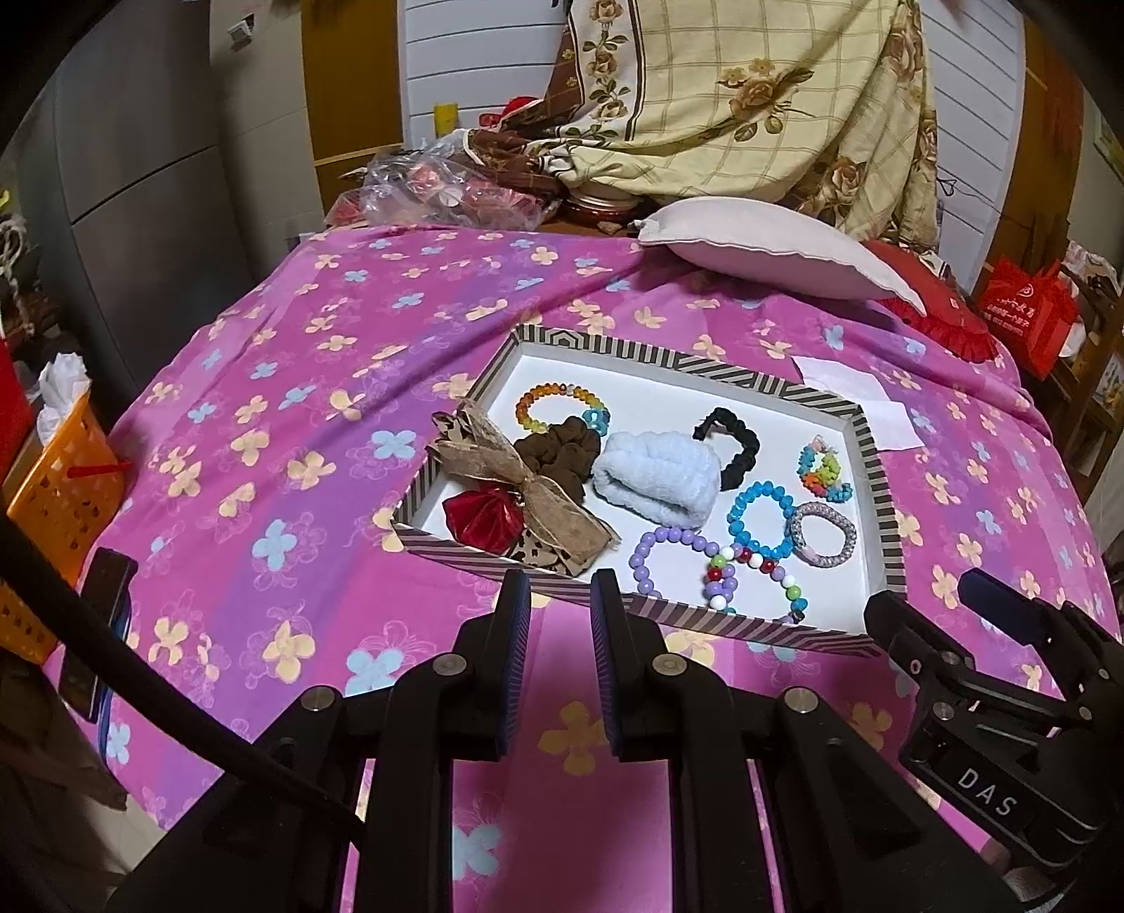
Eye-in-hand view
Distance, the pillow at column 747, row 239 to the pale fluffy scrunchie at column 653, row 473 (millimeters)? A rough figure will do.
362 millimeters.
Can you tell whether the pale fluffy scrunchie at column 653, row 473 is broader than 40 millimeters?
Yes.
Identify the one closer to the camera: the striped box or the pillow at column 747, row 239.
The striped box.
